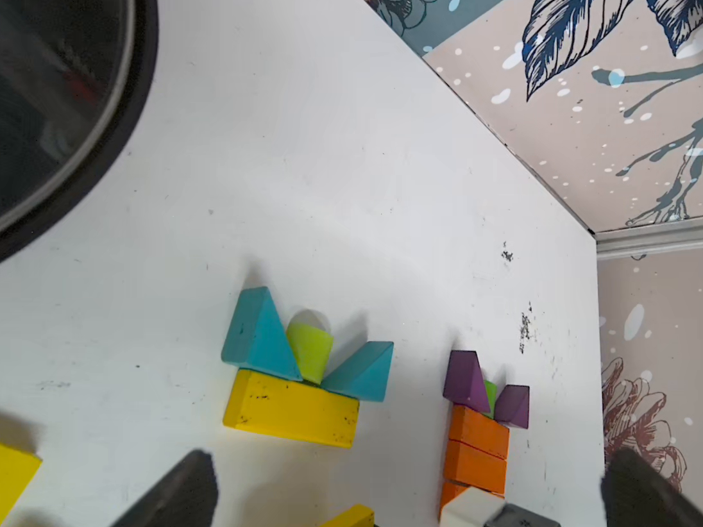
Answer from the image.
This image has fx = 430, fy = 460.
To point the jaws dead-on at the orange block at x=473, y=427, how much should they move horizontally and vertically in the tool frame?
right: 61 millimetres, down: 259 millimetres
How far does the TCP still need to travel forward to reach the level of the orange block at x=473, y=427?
approx. 221 millimetres
